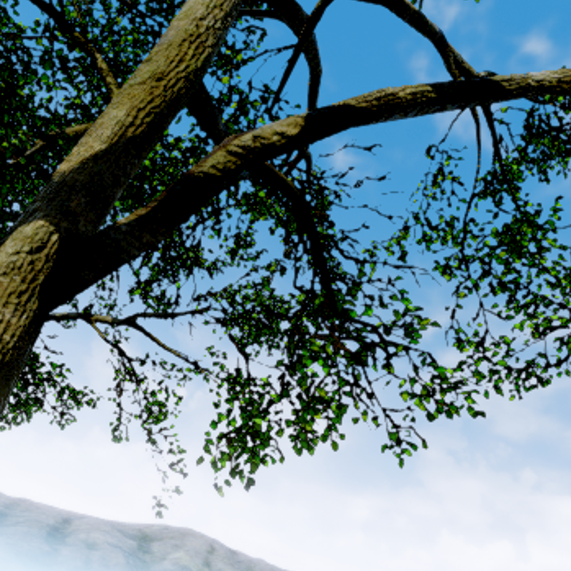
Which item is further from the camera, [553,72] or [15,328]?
[553,72]

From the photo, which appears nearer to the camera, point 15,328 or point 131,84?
point 15,328

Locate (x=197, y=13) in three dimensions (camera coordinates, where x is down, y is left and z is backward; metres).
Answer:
(-3.36, 1.15, -6.92)

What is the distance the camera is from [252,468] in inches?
421

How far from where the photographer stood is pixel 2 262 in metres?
4.92

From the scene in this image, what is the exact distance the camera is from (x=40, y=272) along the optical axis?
4963 millimetres

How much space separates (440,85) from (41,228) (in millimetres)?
4681

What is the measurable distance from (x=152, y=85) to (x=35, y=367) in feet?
82.1

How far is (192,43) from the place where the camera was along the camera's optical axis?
6633mm

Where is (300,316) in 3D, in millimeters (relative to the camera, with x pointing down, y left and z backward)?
(570, -216, -8864)

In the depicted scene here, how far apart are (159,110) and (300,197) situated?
2.26m

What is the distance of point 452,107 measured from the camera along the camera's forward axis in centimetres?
655

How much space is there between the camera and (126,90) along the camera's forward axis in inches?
241

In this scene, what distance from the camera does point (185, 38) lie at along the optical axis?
6.60 meters

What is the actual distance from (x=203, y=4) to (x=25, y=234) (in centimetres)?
396

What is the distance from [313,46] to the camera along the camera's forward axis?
46.0 feet

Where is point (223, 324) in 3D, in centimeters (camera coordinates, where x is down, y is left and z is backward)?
(206, 315, -2561)

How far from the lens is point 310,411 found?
9.83 meters

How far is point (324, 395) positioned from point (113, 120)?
6.39m

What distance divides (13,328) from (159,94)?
3.14m
